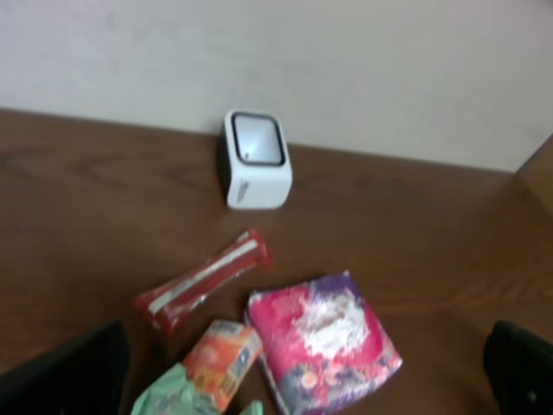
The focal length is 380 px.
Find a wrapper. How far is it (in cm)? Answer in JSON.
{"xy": [331, 357], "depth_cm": 34.8}
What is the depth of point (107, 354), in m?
0.09
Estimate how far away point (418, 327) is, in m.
0.50
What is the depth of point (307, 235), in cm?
53.3
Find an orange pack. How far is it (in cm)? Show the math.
Position in the image: (226, 351)
Opposite edges: (199, 393), (242, 324)
Size in pixels = √((242 − 199)² + (393 − 324)²) = 81 px
True size ≈ 7.0 cm
Distance from the camera = focal length × true size / size in pixels = 380 × 7.0 / 81 = 32.8 cm
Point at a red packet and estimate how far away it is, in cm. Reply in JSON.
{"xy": [167, 303], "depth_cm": 36.3}
